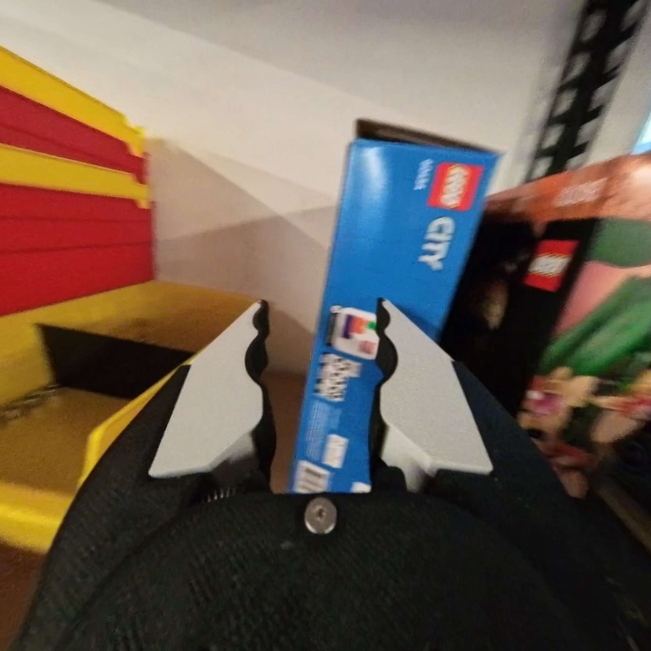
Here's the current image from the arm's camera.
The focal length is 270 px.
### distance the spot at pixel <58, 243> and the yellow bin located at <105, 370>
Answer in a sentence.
A string stretched from the spot at pixel <58, 243> to the yellow bin located at <105, 370> would measure 5.2 inches.

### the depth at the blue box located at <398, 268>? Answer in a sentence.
The camera sees the blue box located at <398, 268> at a depth of 5.8 inches.

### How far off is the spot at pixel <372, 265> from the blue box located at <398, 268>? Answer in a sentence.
Going straight from the blue box located at <398, 268> to the spot at pixel <372, 265> covers 0.6 inches.

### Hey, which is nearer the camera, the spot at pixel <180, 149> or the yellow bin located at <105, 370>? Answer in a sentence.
Between the spot at pixel <180, 149> and the yellow bin located at <105, 370>, the one closer to the camera is the yellow bin located at <105, 370>.

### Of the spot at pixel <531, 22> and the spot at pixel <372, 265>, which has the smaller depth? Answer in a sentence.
Out of the spot at pixel <531, 22> and the spot at pixel <372, 265>, closest to the camera is the spot at pixel <372, 265>.

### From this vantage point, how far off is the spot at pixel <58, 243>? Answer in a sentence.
The camera sees the spot at pixel <58, 243> at a depth of 10.1 inches.

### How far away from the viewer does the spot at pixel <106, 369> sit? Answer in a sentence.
Seen from the camera, the spot at pixel <106, 369> lies at a depth of 11.6 inches.

